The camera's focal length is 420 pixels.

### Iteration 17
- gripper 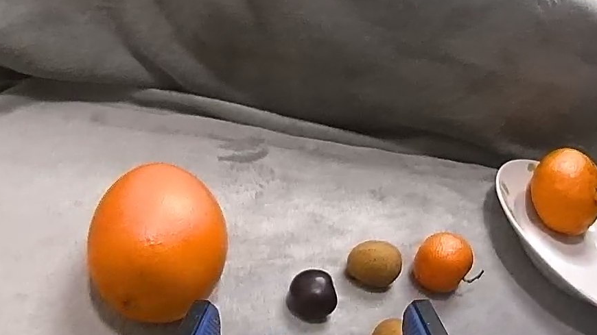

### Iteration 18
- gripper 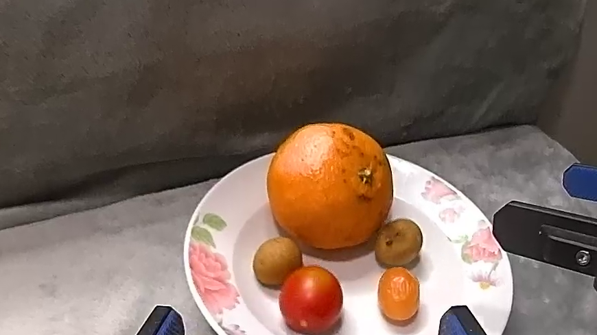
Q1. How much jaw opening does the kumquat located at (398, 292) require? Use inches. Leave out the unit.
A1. 1

